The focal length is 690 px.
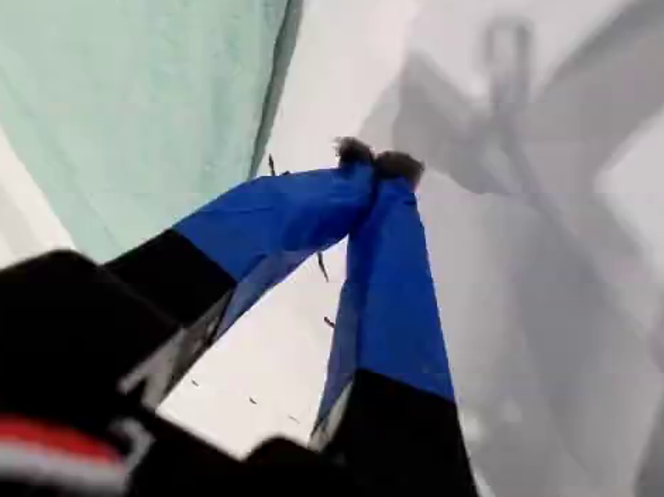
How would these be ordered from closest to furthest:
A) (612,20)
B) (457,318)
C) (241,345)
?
(612,20), (457,318), (241,345)

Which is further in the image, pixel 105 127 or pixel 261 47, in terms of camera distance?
pixel 105 127

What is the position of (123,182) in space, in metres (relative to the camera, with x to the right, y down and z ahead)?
(-0.078, -0.025, 0.264)

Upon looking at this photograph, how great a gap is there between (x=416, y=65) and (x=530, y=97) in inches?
1.17

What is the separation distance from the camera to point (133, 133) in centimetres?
24.8

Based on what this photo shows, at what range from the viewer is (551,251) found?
0.150 m

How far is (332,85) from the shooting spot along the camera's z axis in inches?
7.04

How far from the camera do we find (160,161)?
24.0 cm

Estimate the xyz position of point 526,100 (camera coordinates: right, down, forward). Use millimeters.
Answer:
(41, -31, 142)

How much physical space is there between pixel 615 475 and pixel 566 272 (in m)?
0.050

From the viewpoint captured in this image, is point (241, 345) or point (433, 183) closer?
point (433, 183)

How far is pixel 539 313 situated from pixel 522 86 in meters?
0.052

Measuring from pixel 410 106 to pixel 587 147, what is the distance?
0.044 metres

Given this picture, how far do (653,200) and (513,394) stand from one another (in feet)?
0.203

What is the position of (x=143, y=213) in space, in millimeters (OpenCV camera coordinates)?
(-70, -13, 259)

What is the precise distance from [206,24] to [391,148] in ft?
0.231

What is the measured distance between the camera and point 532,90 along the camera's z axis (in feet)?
0.462

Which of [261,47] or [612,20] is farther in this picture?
[261,47]

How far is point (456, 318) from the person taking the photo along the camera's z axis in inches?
6.83

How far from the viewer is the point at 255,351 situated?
0.772ft

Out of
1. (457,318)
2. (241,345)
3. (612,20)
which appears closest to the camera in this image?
(612,20)

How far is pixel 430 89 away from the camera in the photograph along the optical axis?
15.8cm

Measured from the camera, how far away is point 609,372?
5.94 inches
